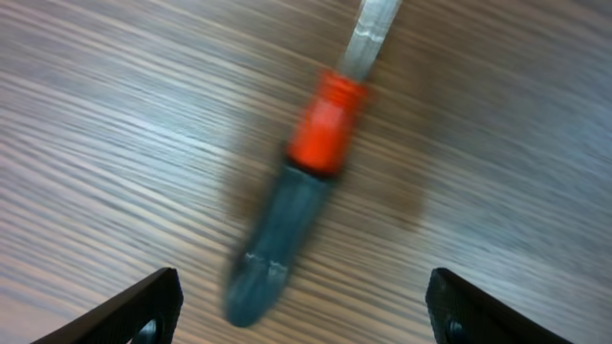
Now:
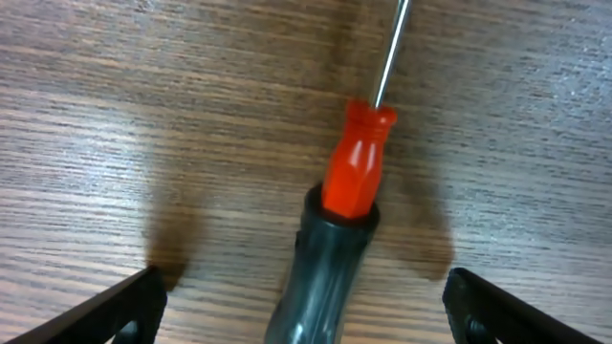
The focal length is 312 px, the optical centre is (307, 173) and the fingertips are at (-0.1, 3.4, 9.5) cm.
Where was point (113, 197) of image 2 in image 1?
[123, 112]
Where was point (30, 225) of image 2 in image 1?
[53, 122]
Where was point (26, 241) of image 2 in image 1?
[47, 135]
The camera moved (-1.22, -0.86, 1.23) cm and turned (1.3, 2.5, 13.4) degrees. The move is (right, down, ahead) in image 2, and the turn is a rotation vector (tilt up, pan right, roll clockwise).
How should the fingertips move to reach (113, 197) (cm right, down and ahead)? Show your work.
Same point in image 1: (123, 112)
Lens distortion: small
With the camera's turn undone = (123, 112) rotated by (-1.3, -2.5, -13.4) degrees = (96, 165)
Disparity in y = 165 - 197 = -32 px
Pixels from centre = 165 - 173 = -8 px
Depth = (focal length * move down - pixels from centre * move ahead) / disparity = (312 * (-0.86) - (-8) * 1.23) / (-32) = (-268.32 - (-9.84)) / (-32) = -258.48 / (-32) = 8.1 cm
Right of the camera = (x - centre x) * depth / focal length = (113 - 307) * 8.1 / 312 = -5.0 cm
Down from the camera = (y - centre y) * depth / focal length = (197 - 173) * 8.1 / 312 = 0.6 cm
Offset = (right, down, depth) - fingertips = (-5.0, 0.6, 8.1) - (-0.1, 3.4, 9.5) = (-4.9, -2.8, -1.4) cm
Between the fingers? no
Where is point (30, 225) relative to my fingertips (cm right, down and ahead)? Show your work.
Same point in image 1: (53, 122)
Lens distortion: small
With the camera's turn undone = (53, 122) rotated by (-1.3, -2.5, -13.4) degrees = (26, 191)
Disparity in y = 191 - 225 = -34 px
Pixels from centre = 191 - 173 = 18 px
Depth = (focal length * move down - pixels from centre * move ahead) / disparity = (312 * (-0.86) - 18 * 1.23) / (-34) = (-268.32 - 22.14) / (-34) = -290.46 / (-34) = 8.5 cm
Right of the camera = (x - centre x) * depth / focal length = (30 - 307) * 8.5 / 312 = -7.5 cm
Down from the camera = (y - centre y) * depth / focal length = (225 - 173) * 8.5 / 312 = 1.4 cm
Offset = (right, down, depth) - fingertips = (-7.5, 1.4, 8.5) - (-0.1, 3.4, 9.5) = (-7.4, -2.0, -1.0) cm
Between the fingers? no
